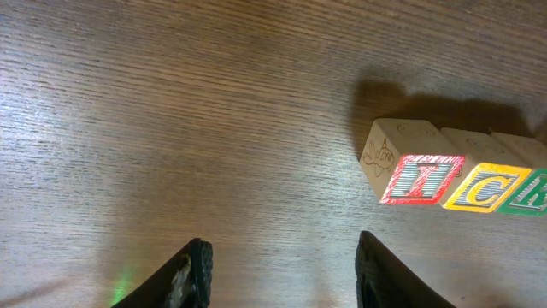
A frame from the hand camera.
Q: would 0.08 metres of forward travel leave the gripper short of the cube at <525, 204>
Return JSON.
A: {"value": false}
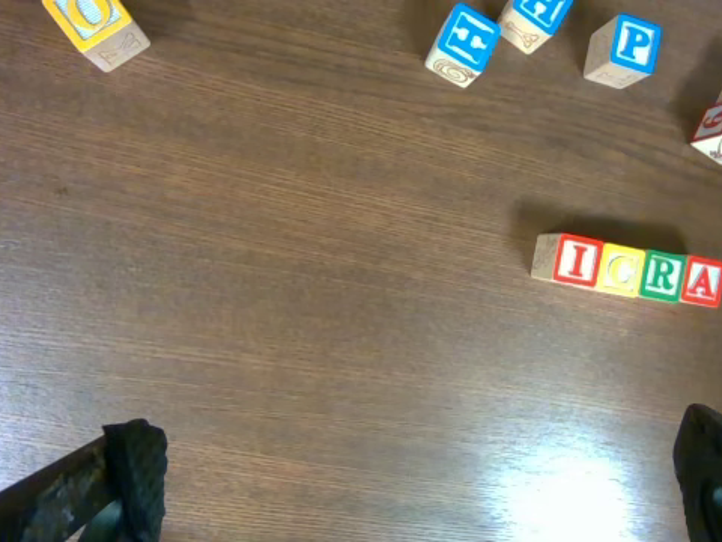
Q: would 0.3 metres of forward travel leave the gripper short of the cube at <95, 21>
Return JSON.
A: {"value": false}
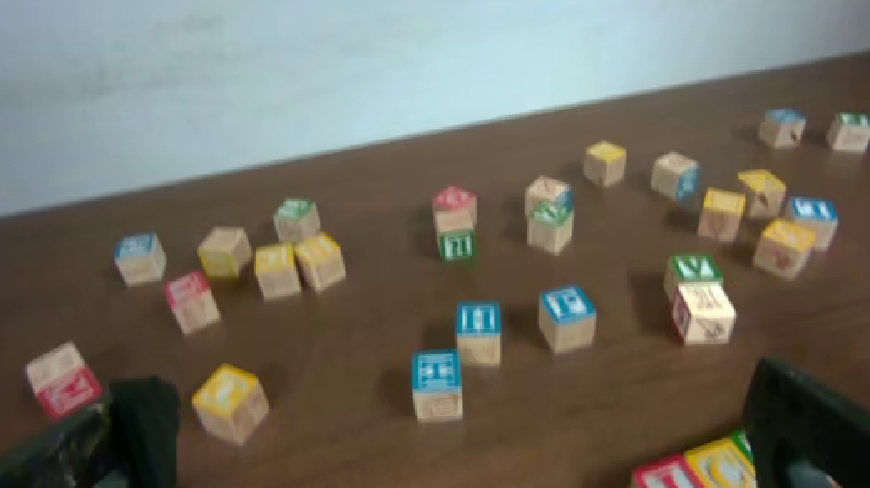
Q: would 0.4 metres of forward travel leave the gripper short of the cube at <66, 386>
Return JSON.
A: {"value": false}
